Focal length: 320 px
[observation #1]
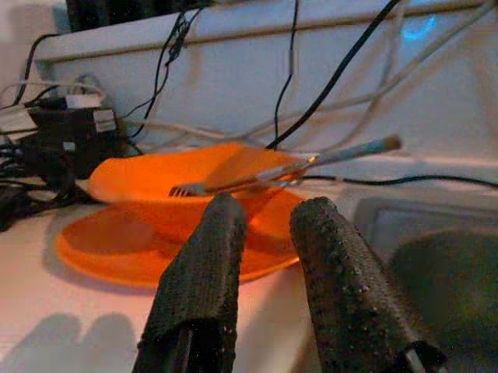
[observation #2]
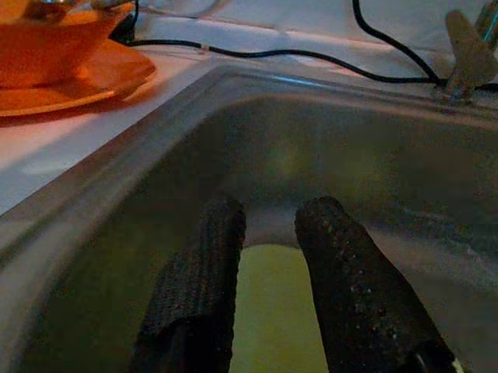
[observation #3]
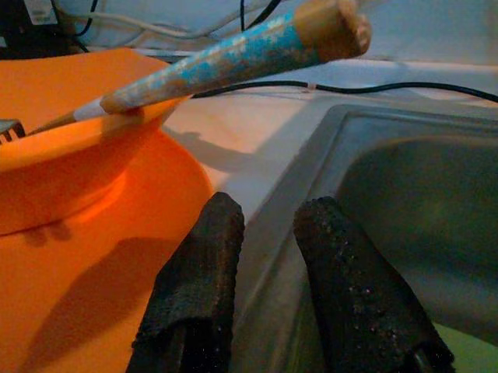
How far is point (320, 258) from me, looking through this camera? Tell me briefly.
8.0 centimeters, roughly.
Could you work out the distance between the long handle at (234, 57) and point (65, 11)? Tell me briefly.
Somewhere around 53.8 centimeters.
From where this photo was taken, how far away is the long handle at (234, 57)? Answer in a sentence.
I'd estimate 6.3 centimeters.
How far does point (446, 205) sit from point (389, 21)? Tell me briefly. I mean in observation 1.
20.5 centimeters or so.
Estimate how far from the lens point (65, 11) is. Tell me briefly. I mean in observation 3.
46.6 centimeters from the camera.
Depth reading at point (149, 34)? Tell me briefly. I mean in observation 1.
Approximately 47.3 centimeters.
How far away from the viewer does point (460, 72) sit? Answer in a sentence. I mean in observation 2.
That's 28.9 centimeters.
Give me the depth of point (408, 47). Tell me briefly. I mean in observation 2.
32.7 centimeters.
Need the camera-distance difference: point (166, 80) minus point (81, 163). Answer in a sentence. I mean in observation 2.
Point (166, 80) is farther by 13.7 centimeters.
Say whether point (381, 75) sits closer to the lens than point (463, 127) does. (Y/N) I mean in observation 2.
N
